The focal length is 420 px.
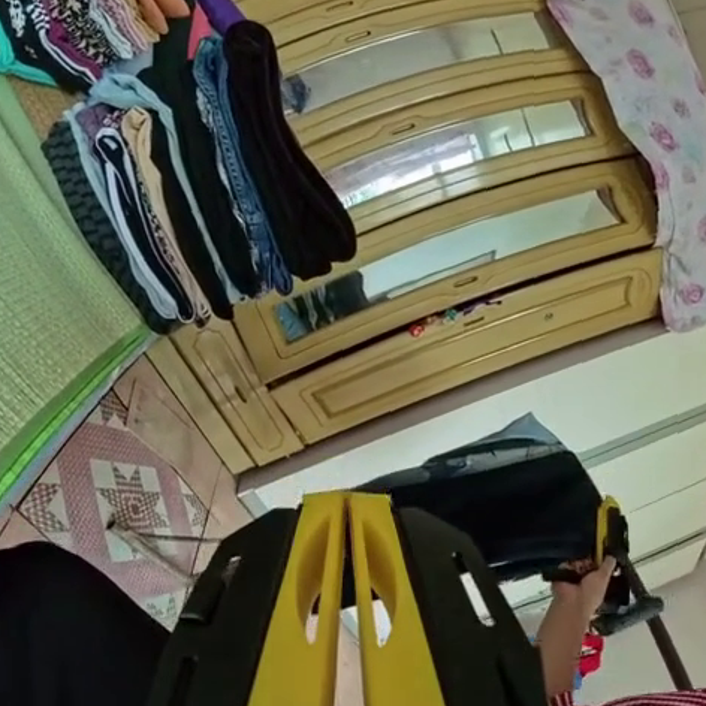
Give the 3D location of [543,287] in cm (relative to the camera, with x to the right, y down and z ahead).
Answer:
(71.9, -28.7, 157.7)

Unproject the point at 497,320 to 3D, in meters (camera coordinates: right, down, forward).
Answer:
(0.551, -0.146, 1.624)

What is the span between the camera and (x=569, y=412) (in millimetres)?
1723

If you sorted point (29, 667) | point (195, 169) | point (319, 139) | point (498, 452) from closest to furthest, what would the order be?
point (29, 667)
point (195, 169)
point (498, 452)
point (319, 139)

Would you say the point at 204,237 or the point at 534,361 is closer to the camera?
the point at 204,237

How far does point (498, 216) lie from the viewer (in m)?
1.549

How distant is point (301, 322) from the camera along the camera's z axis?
160.9 cm

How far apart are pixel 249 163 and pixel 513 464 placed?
82.8 cm

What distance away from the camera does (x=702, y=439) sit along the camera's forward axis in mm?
1801

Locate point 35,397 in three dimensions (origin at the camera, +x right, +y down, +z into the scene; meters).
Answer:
(-0.340, 0.019, 0.384)

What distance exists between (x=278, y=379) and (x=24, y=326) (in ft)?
4.119

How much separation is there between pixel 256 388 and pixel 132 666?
1460 millimetres

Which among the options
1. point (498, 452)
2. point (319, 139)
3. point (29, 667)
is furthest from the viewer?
point (319, 139)

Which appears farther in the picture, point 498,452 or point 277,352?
point 277,352

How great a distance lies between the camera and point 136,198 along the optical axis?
0.613 meters

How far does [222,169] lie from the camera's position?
62.7 centimetres

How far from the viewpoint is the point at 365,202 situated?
1526 millimetres

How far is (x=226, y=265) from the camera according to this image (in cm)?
68.5

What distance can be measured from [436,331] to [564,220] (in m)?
0.686

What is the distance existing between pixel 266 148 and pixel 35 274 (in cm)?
37.1

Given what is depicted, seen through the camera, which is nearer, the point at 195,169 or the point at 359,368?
the point at 195,169

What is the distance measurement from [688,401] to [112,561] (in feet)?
8.223

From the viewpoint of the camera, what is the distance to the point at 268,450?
1806mm
